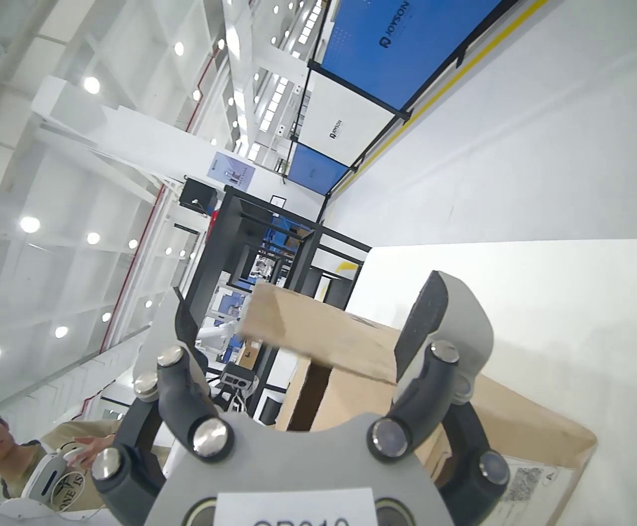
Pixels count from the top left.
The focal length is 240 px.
The spot at pixel (449, 178) is at a depth of 1312 millimeters.
The depth at the spot at pixel (485, 154) is 1123 millimeters.
The distance from the camera to the spot at pixel (465, 364) is 75 millimeters.
Measured in 3D, the distance from the spot at pixel (183, 369) to the spot at pixel (449, 178) is 1553 millimeters.
